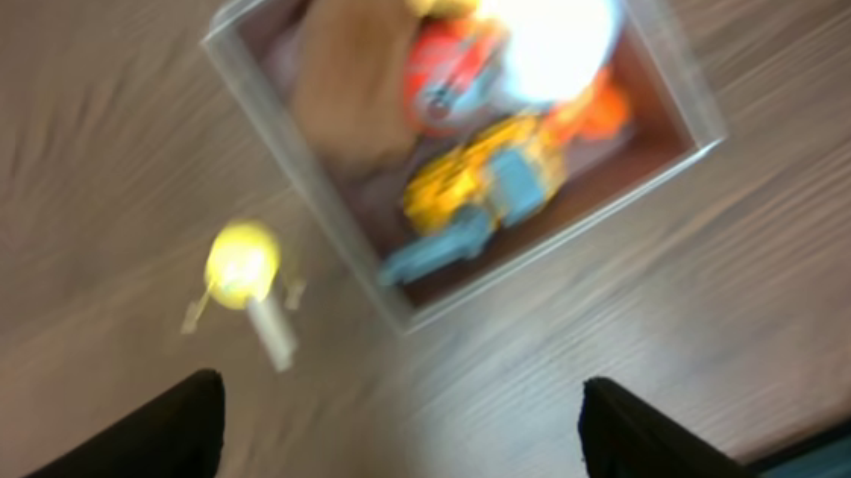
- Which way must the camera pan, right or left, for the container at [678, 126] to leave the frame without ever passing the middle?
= left
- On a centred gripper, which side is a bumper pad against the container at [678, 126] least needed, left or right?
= left
